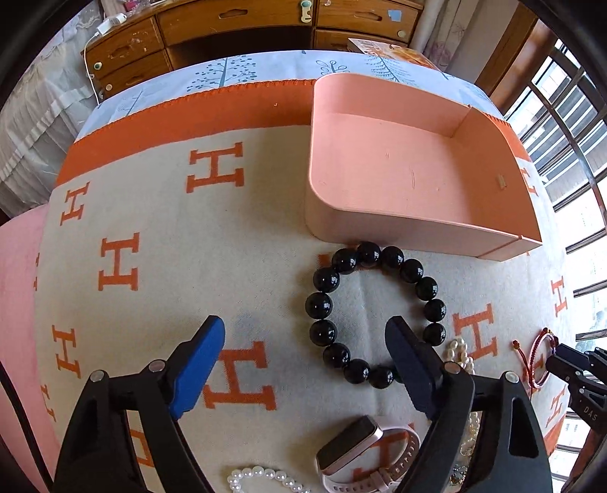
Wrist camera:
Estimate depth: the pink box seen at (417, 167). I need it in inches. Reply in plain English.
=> The pink box seen at (417, 167) sits 6.5 in from the camera.
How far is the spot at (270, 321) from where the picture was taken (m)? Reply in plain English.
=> In camera coordinates, the spot at (270, 321) has a depth of 0.132 m.
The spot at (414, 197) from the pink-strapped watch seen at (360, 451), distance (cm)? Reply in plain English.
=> Between the spot at (414, 197) and the pink-strapped watch seen at (360, 451), the distance is 17.2 cm.
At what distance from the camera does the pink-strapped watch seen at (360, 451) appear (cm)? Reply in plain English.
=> The z-distance from the camera to the pink-strapped watch seen at (360, 451) is 9.1 cm.
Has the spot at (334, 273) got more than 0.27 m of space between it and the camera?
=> No
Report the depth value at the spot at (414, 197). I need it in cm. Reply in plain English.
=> The range from the camera to the spot at (414, 197) is 15.7 cm.
